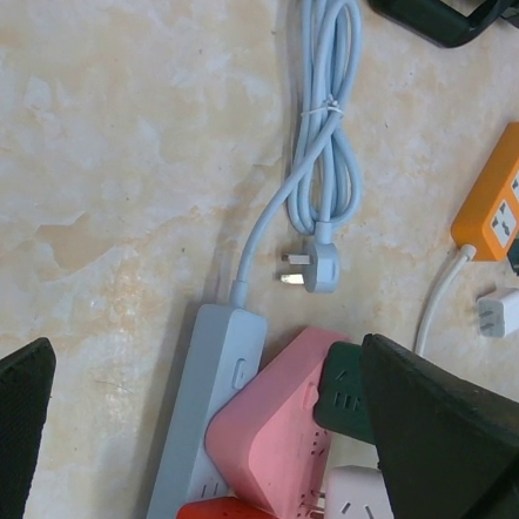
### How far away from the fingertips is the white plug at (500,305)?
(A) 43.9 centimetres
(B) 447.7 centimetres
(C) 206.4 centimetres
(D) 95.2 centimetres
(A) 43.9 centimetres

